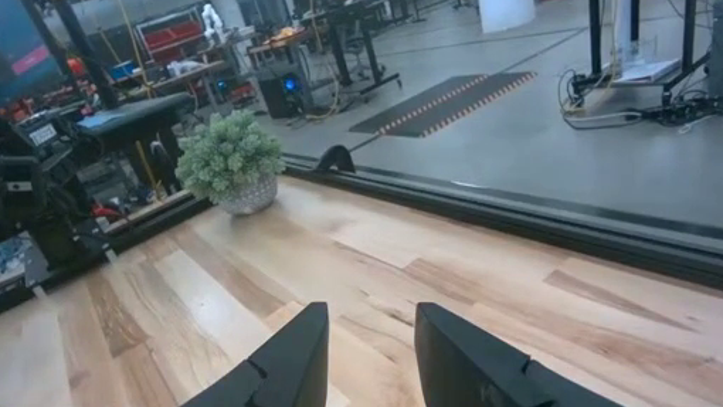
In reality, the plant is fourteen centimetres wide.
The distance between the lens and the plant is sixty-one centimetres.
